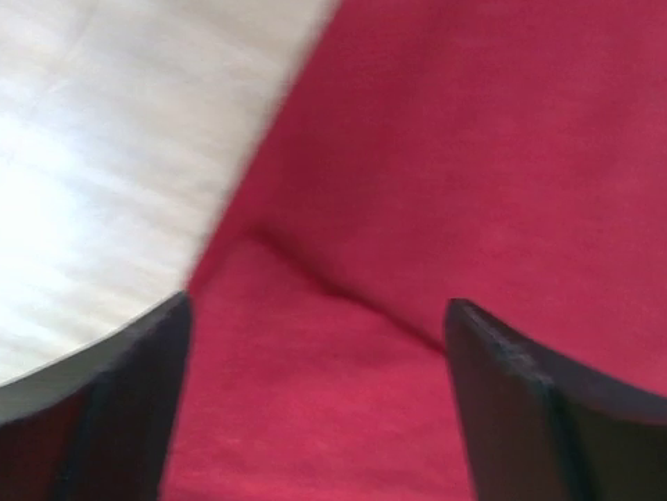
Please report the distance between the lens and the surface at (631, 480). No need to be exact. Reply in plain English. Answer: The estimated depth of the surface at (631, 480) from the camera is 0.06 m.
Estimate the distance between the camera and the surface at (40, 45). No need to be exact. Reply in plain English. Answer: The z-distance from the camera to the surface at (40, 45) is 0.17 m.
Quick check: how far is the surface at (279, 207) from the surface at (645, 253)? No need to be exact. Reply in plain English. Answer: The vector from the surface at (279, 207) to the surface at (645, 253) has a length of 0.14 m.
How distant is the surface at (40, 45) from the surface at (631, 480)? No need to be exact. Reply in plain English. Answer: Measured in 3D, the distance from the surface at (631, 480) to the surface at (40, 45) is 0.19 m.
